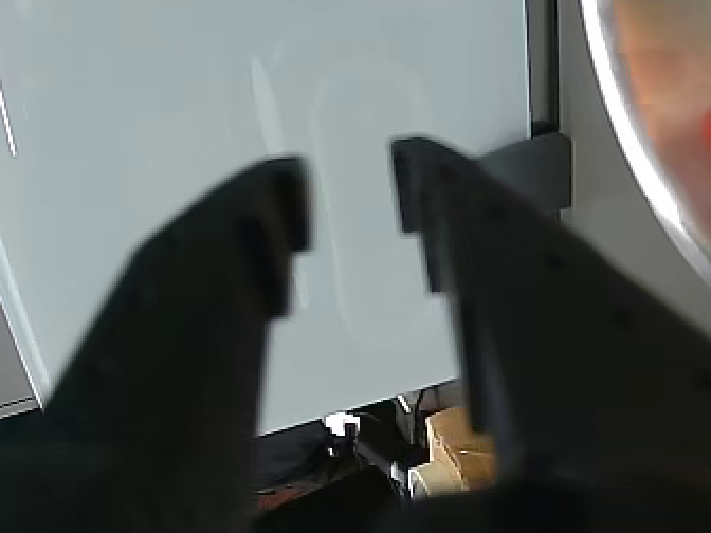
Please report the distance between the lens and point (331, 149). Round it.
22in
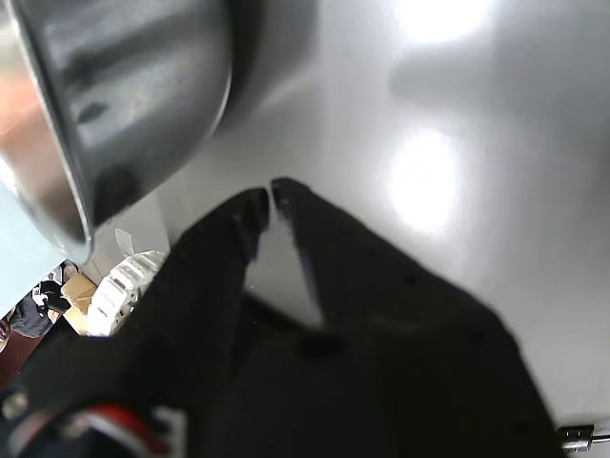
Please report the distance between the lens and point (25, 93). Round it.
9in
